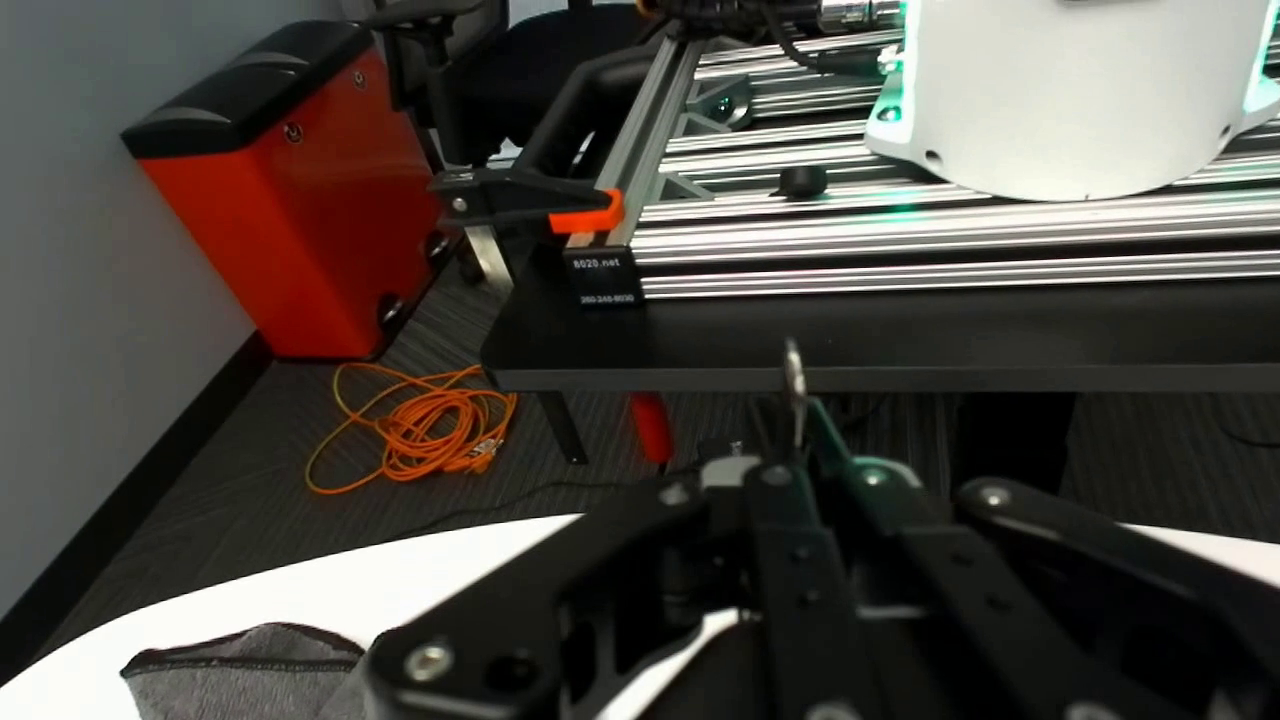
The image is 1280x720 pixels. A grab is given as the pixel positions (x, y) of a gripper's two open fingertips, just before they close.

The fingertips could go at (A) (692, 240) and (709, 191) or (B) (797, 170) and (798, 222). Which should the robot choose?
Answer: B

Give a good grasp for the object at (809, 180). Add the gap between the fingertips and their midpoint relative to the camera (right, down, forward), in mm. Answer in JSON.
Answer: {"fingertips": [[743, 196], [860, 192]], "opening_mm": 60, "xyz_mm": [80, -87, 380]}

